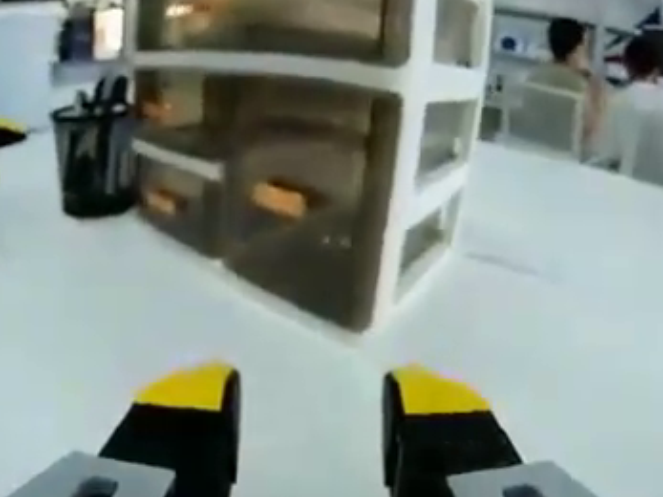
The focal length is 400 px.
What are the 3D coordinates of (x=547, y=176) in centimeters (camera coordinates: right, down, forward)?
(38.8, -11.5, 64.5)

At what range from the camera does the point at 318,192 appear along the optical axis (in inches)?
8.03

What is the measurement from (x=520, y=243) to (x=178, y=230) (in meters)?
0.313

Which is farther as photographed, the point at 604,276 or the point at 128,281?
the point at 604,276

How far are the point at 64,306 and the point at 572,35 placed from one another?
7.341 ft

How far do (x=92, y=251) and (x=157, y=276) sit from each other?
6.8 centimetres

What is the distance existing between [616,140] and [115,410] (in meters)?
1.712

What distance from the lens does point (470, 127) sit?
0.277 meters

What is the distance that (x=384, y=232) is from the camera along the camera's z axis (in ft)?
0.627

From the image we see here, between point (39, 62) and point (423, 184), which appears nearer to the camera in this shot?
point (423, 184)

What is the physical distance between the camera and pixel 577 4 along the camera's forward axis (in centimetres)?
328.1

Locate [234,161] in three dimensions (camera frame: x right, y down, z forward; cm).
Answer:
(-5.7, -5.0, 22.9)

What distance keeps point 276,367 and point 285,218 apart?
0.081 meters

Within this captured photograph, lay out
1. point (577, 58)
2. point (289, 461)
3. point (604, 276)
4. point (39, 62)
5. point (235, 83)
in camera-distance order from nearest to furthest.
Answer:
1. point (289, 461)
2. point (235, 83)
3. point (604, 276)
4. point (39, 62)
5. point (577, 58)

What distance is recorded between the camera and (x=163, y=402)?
0.281 feet

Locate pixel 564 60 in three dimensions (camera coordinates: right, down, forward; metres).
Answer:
(1.205, -0.901, 1.648)

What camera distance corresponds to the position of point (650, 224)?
459 millimetres

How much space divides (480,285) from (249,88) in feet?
0.713

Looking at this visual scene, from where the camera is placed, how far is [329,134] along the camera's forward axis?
0.617ft

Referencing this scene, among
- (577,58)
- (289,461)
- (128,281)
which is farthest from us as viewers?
(577,58)

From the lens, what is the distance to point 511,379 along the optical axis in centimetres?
20.4

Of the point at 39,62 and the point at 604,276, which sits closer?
the point at 604,276

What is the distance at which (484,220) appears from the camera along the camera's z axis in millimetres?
421
